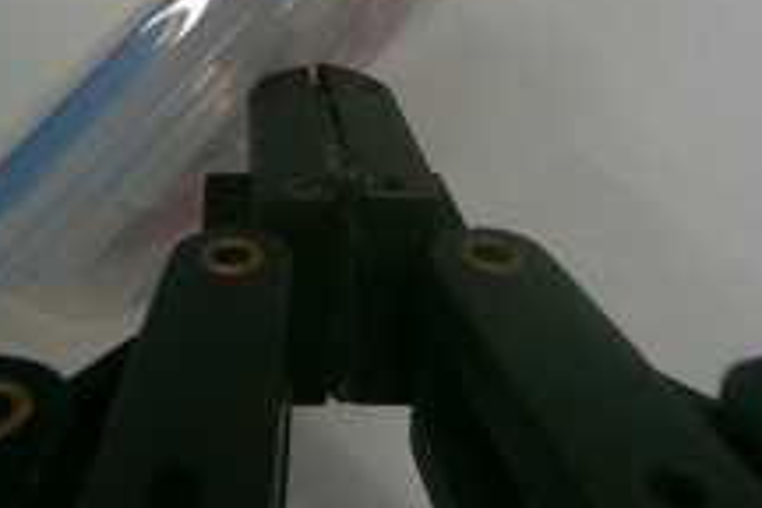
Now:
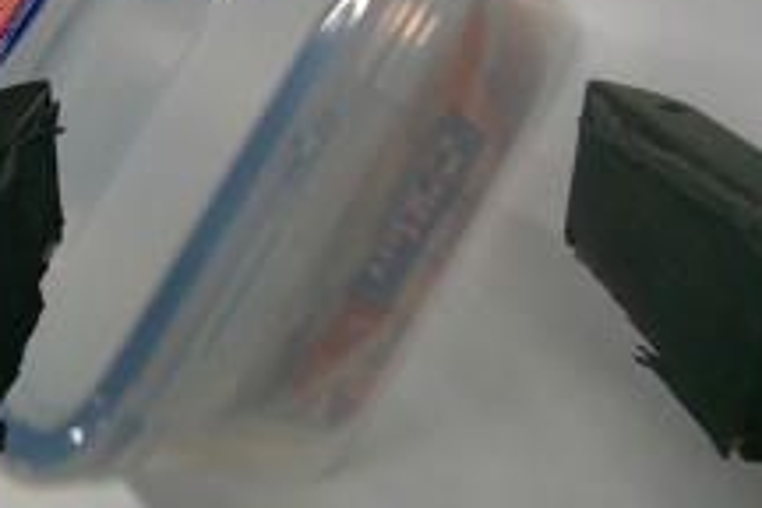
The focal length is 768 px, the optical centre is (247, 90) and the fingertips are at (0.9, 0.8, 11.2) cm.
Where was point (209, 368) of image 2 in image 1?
[106, 212]
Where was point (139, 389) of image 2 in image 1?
[14, 220]
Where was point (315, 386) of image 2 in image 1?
[144, 258]
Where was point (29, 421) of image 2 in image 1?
out of view
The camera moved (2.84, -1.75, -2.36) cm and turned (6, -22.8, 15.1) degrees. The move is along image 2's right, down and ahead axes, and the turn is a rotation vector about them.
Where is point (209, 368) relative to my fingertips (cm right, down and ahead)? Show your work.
Same point in image 1: (106, 212)
Lens distortion: small
Corrected for the turn = (106, 212) rotated by (-6, 22.8, -15.1) degrees = (463, 292)
Shift in x = 463 − 209 = 254 px
Pixels from centre = 463 − 247 = 216 px
Depth = (focal length × move right − pixels from centre × move ahead) ÷ shift = (768 × 2.84 − 216 × (-2.36)) ÷ 254 = (2181.12 − (-509.76)) ÷ 254 = 2690.88 ÷ 254 = 10.6 cm
Right of the camera = (x − centre x) × depth ÷ focal length = (209 − 247) × 10.6 ÷ 768 = -0.5 cm
Down from the camera = (y − centre y) × depth ÷ focal length = (368 − 90) × 10.6 ÷ 768 = 3.8 cm
Offset = (right, down, depth) − fingertips = (-0.5, 3.8, 10.6) − (0.9, 0.8, 11.2) = (-1.4, 3.0, -0.6) cm
Between the fingers? no
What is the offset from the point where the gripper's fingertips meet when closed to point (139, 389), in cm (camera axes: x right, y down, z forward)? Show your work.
Same point in image 1: (14, 220)
Lens distortion: small
Corrected for the turn = (14, 220) rotated by (-6, 22.8, -15.1) degrees = (374, 316)
Shift in x = 374 − 139 = 235 px
Pixels from centre = 374 − 247 = 127 px
Depth = (focal length × move right − pixels from centre × move ahead) ÷ shift = (768 × 2.84 − 127 × (-2.36)) ÷ 235 = (2181.12 − (-299.72)) ÷ 235 = 2480.84 ÷ 235 = 10.6 cm
Right of the camera = (x − centre x) × depth ÷ focal length = (139 − 247) × 10.6 ÷ 768 = -1.5 cm
Down from the camera = (y − centre y) × depth ÷ focal length = (389 − 90) × 10.6 ÷ 768 = 4.1 cm
Offset = (right, down, depth) − fingertips = (-1.5, 4.1, 10.6) − (0.9, 0.8, 11.2) = (-2.4, 3.3, -0.6) cm
Between the fingers? no
